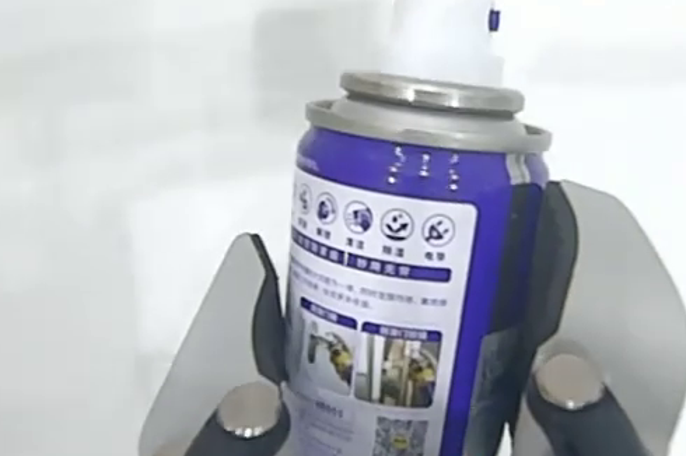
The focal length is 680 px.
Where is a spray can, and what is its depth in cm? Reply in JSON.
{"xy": [420, 178], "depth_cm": 9.6}
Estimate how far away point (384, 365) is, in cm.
10.1
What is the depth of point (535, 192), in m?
0.10
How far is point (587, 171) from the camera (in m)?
0.20
